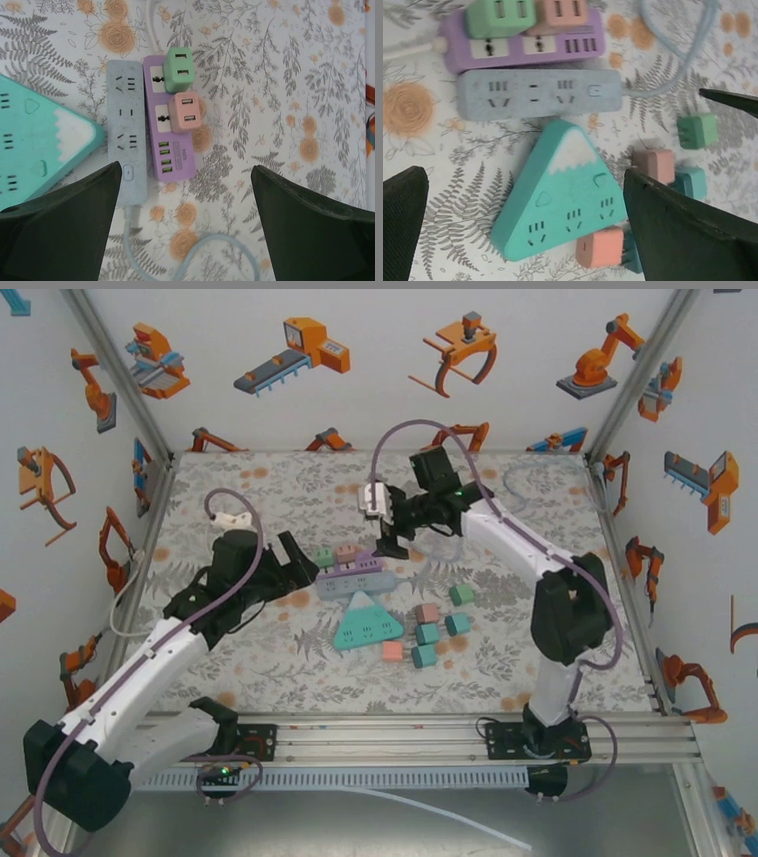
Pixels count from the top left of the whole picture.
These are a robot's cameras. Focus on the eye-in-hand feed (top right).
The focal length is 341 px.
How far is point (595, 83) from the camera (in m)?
0.344
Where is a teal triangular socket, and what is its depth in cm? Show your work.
Location: (564, 187)
Edge pixels: (532, 150), (566, 242)
Size in pixels = √((566 - 532)² + (242 - 150)²) = 98 px
Real size ≈ 9.7 cm
Depth = focal length × real size / size in pixels = 341 × 9.7 / 98 = 33.8 cm
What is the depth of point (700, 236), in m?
0.082
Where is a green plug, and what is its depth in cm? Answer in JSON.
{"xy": [499, 14], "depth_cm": 24.2}
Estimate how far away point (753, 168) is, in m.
0.531
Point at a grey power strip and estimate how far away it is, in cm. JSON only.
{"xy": [538, 93], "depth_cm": 31.3}
